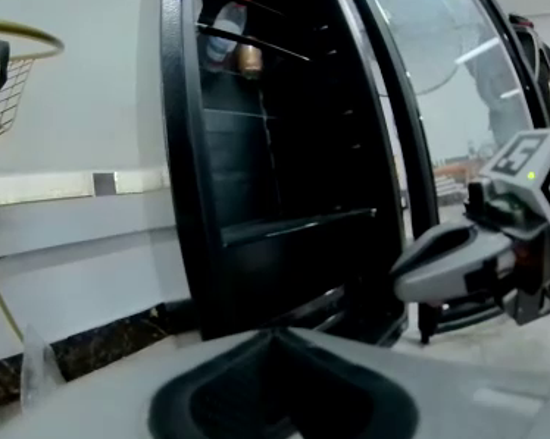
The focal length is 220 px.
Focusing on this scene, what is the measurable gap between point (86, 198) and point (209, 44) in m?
0.451

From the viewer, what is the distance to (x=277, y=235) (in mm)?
270

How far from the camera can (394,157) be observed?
1.216ft

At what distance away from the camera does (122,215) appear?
46.9 cm

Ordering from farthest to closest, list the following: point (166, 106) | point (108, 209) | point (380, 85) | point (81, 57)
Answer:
point (81, 57) → point (108, 209) → point (380, 85) → point (166, 106)

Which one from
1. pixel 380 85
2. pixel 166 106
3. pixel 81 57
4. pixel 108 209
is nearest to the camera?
pixel 166 106

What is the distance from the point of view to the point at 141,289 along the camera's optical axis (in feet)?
1.654

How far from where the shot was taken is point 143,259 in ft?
1.691

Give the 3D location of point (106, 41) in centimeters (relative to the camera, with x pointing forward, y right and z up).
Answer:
(57.6, -62.9, 68.6)

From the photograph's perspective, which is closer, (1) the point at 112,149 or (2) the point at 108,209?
(2) the point at 108,209

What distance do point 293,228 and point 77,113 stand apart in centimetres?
78.2

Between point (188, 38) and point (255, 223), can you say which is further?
point (255, 223)

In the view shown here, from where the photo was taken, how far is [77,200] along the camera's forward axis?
384mm

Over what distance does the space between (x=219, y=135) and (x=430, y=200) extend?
0.460m

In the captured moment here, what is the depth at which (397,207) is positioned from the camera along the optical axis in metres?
0.369

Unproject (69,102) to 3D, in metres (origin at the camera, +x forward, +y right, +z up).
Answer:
(0.501, -0.653, 0.385)

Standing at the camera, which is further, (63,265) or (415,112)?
(63,265)

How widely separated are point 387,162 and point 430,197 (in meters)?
0.096

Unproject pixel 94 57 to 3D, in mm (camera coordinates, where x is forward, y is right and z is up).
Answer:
(550, -638, 591)

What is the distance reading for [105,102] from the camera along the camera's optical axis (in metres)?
0.594

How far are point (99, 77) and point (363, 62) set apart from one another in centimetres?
83.8

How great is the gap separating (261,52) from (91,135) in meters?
0.590

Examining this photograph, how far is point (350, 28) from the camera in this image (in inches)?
13.94
